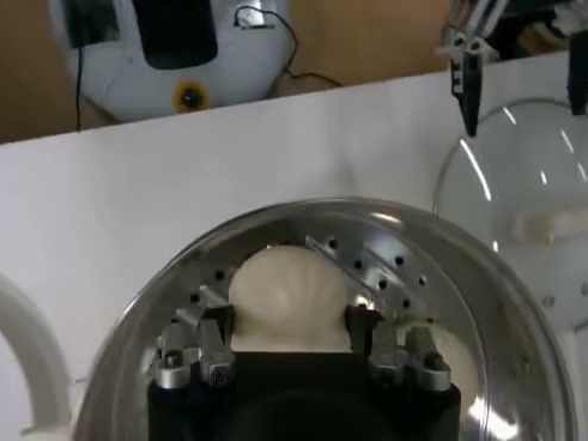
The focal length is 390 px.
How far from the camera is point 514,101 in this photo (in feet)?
1.637

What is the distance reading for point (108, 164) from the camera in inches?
15.62

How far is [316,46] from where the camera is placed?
1.202 m

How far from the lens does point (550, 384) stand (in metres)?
0.249

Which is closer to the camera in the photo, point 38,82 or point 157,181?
point 157,181

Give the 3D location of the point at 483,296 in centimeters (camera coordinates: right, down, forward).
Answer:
(12.8, 5.2, 27.3)

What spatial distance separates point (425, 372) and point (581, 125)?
0.509 metres

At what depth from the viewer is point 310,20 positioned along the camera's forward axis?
1200mm

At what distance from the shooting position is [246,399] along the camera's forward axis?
0.134 m

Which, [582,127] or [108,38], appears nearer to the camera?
[582,127]

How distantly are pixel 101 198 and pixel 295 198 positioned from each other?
20.6 centimetres

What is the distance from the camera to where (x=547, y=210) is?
50.0cm

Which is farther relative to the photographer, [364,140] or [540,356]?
[364,140]

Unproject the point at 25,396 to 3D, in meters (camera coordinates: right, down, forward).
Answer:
(-0.257, 0.168, 0.357)

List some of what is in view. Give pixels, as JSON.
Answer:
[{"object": "perforated tray", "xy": [387, 257]}, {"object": "pale baozi", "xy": [288, 300]}]

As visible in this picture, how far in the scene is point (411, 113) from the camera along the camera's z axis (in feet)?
1.549

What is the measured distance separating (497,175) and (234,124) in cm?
32.1

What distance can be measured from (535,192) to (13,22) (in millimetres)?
1379
